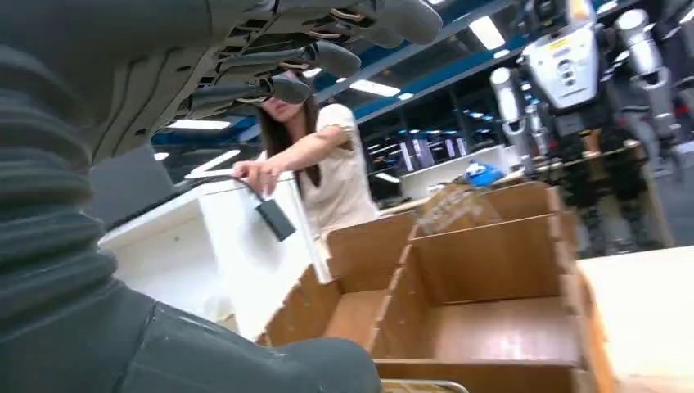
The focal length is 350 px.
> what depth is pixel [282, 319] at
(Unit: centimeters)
roughly 24.3 cm
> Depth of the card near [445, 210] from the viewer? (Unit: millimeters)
roughly 237 mm
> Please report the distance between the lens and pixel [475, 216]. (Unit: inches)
roughly 9.0 in
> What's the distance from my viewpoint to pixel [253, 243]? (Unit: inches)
roughly 20.1 in
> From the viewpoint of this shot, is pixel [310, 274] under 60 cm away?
yep
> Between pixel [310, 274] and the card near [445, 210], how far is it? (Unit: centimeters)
roughly 11.7 cm
